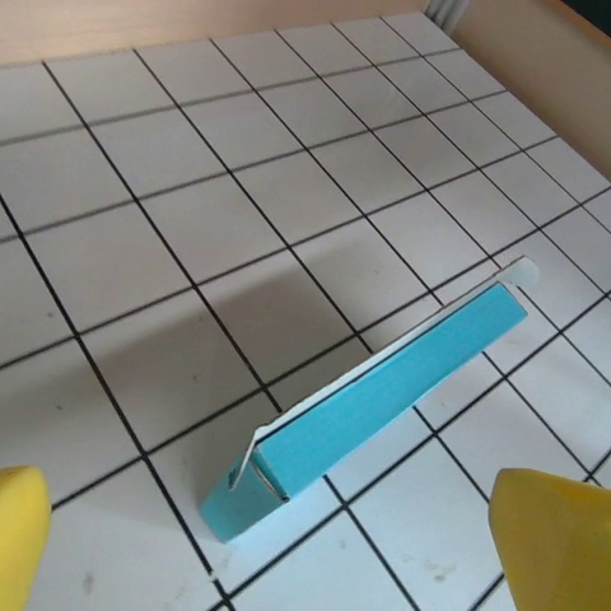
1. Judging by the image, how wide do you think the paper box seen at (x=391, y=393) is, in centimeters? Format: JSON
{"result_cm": 3.1}
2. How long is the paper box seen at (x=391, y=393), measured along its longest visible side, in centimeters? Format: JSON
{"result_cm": 25.1}
